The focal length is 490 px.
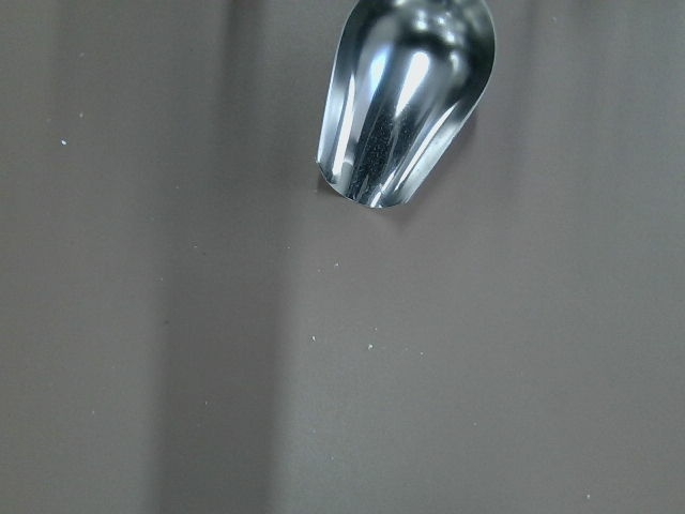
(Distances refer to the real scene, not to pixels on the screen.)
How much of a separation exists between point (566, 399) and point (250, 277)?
23.9 cm

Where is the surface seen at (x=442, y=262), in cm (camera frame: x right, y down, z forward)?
(6.9, 0.5, 34.7)

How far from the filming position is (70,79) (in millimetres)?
348

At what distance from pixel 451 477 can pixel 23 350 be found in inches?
12.67

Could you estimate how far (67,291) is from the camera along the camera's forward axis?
1.163ft

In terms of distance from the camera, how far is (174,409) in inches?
14.04

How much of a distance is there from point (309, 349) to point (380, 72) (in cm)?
19.4

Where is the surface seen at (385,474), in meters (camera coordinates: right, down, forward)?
(0.030, 0.158, 0.355)

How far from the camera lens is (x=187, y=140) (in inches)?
13.70

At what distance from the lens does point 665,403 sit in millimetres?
348

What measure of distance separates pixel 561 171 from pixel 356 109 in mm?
148

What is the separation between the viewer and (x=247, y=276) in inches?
13.83

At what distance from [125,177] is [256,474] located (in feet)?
0.76

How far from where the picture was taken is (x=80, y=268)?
0.35 meters

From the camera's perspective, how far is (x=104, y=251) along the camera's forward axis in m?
0.35

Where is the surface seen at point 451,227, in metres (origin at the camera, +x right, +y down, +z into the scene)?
(0.075, -0.020, 0.346)

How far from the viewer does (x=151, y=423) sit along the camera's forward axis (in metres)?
0.36

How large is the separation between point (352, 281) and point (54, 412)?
0.24 metres
